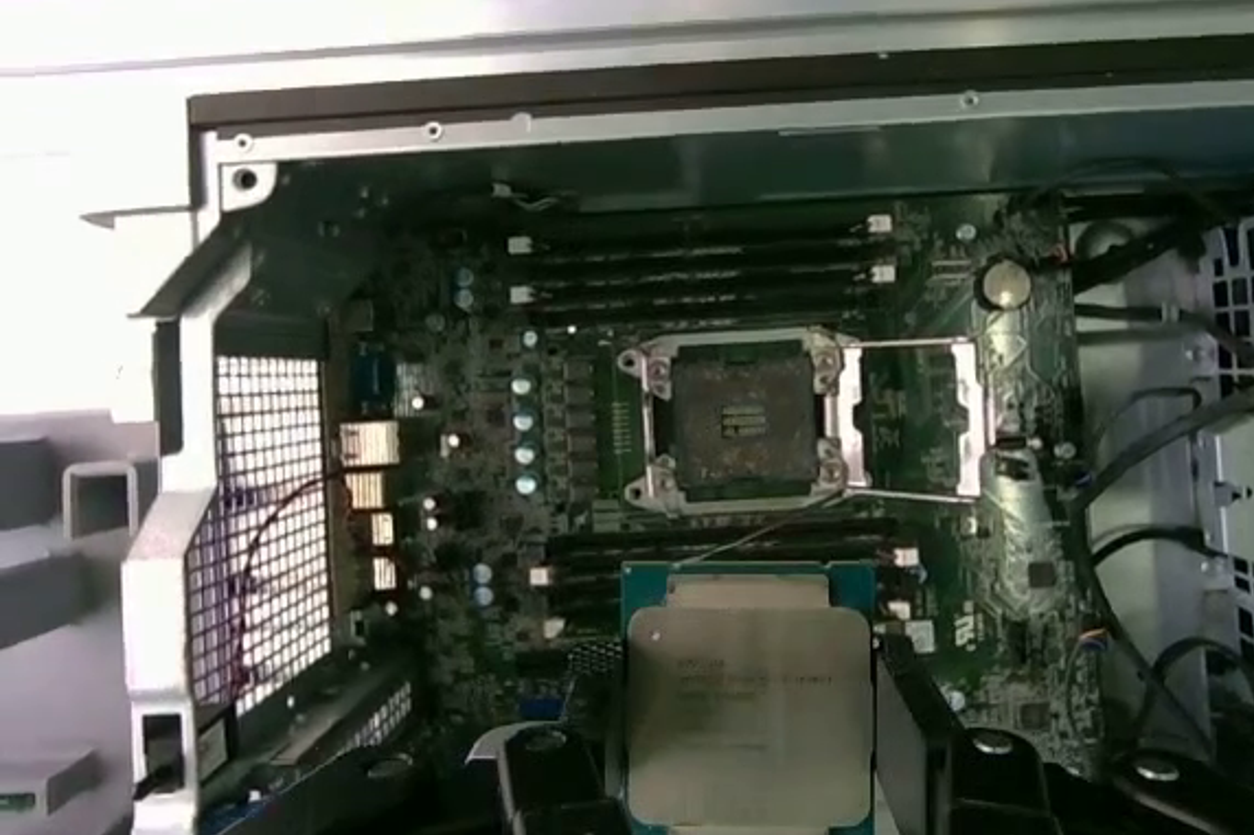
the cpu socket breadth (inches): 3.4
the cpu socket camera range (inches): 14.4
